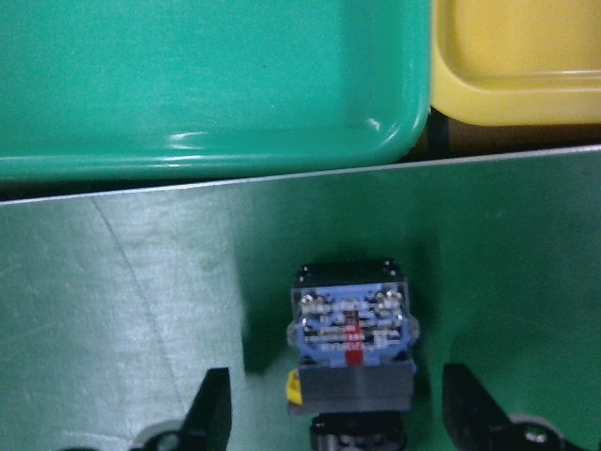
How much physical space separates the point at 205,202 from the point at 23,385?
101mm

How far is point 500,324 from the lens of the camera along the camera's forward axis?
0.146m

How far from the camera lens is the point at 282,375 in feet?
0.508

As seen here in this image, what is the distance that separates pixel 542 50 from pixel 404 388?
162 mm

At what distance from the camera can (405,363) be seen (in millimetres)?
132

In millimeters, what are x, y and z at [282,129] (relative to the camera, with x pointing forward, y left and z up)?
(205, 9, 45)

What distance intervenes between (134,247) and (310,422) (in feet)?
0.288

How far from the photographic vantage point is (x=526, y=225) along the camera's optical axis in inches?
5.53

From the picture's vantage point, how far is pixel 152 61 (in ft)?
0.682

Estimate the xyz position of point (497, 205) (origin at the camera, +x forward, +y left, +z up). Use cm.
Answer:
(14.0, -6.3, 0.7)

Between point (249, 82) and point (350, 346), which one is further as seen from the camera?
point (249, 82)

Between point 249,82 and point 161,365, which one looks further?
point 249,82

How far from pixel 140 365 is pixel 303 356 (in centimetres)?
6.4

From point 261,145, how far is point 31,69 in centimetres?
12.5

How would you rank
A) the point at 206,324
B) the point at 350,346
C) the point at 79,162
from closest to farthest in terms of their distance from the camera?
the point at 350,346 → the point at 206,324 → the point at 79,162

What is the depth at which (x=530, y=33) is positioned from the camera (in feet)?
0.640

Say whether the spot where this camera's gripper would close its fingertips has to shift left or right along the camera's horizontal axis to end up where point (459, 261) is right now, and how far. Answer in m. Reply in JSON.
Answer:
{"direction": "right", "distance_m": 0.040}

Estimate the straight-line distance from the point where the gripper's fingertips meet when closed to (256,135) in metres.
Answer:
0.111

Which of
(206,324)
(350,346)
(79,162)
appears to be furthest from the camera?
(79,162)

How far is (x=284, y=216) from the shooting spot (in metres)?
0.147

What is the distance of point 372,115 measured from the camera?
0.192 metres

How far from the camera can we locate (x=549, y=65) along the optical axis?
0.643 feet

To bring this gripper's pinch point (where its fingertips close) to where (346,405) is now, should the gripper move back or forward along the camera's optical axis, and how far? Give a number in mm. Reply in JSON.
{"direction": "back", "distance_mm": 25}

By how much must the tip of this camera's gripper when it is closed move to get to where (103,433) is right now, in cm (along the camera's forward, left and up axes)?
(0.4, 8.7, -2.1)

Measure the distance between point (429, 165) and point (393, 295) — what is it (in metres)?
0.043

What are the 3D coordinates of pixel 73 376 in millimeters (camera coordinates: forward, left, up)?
(163, 85, -56)

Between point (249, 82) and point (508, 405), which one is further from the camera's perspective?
point (249, 82)
